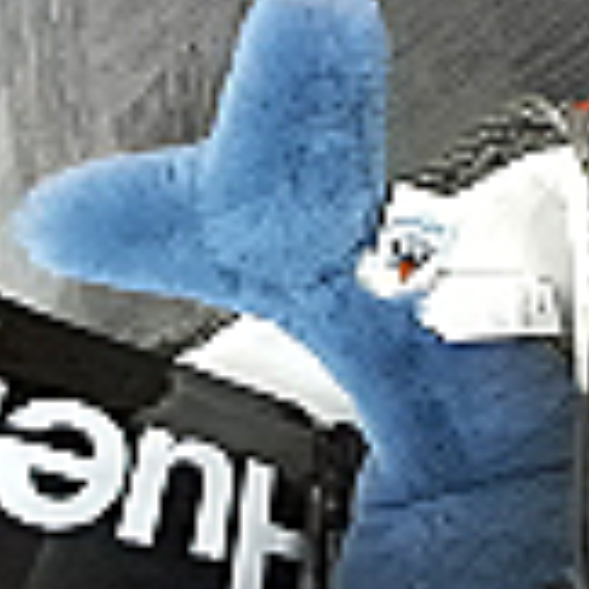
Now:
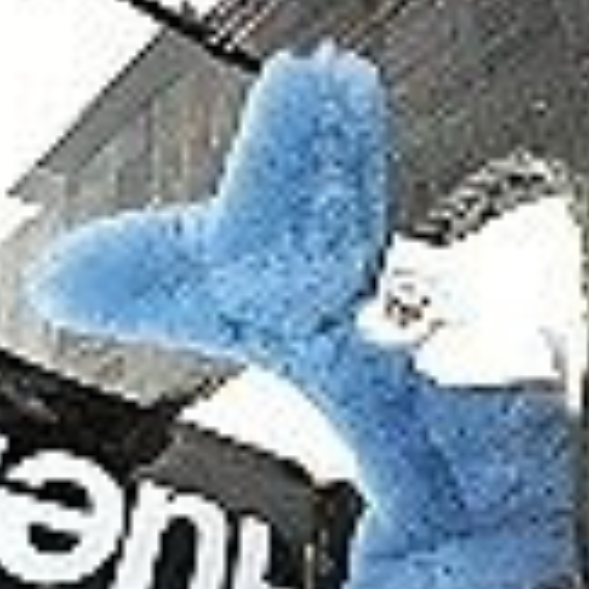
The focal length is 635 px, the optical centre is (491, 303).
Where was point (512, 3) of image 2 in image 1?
out of view
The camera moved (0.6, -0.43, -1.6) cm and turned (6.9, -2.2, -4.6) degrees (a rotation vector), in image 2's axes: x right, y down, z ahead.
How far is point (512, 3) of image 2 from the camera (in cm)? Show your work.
Match in image 1: out of view, so can't triangulate
Estimated depth ≈ 106.3 cm
